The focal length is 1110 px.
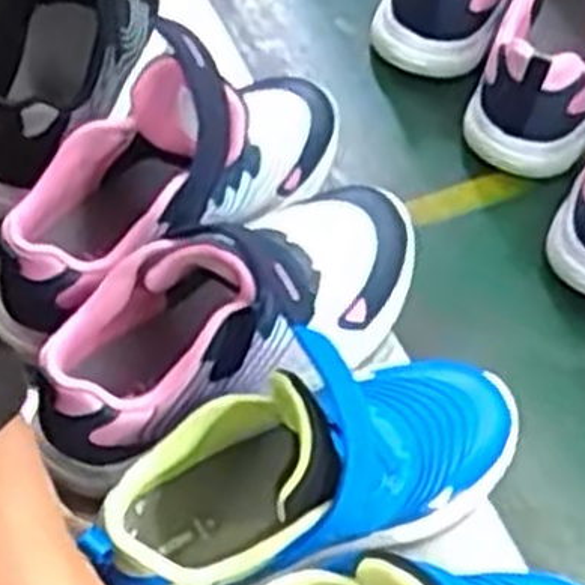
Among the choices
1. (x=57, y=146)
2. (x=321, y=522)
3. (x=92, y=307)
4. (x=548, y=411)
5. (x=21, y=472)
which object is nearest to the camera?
(x=21, y=472)

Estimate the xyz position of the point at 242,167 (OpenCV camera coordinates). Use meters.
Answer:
(-0.027, -0.067, 0.603)

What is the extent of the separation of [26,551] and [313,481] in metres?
0.152

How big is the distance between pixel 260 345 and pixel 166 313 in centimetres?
8.5

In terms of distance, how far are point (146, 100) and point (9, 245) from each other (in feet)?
0.356

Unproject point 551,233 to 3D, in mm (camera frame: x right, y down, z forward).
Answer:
(152, -34, 680)

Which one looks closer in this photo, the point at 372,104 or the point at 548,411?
the point at 548,411

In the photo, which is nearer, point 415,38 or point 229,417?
point 229,417

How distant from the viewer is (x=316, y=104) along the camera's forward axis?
64.6 centimetres

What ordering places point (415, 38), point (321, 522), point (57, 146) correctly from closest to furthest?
1. point (321, 522)
2. point (57, 146)
3. point (415, 38)

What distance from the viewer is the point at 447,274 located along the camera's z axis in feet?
2.299

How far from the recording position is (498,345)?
67.8cm

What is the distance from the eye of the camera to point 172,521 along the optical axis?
21.08 inches

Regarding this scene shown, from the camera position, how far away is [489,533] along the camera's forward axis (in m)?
0.557

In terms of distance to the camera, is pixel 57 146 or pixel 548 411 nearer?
pixel 57 146

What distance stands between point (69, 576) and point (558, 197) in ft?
1.427

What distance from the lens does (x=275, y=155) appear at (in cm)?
62.7

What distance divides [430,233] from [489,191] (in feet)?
0.147

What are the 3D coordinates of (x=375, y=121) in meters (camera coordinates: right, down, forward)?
(0.054, -0.113, 0.750)

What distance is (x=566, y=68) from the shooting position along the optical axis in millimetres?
643

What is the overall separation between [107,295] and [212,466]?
9.9 cm

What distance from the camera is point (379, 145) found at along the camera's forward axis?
2.454 ft

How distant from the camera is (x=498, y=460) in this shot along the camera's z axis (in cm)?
55.2
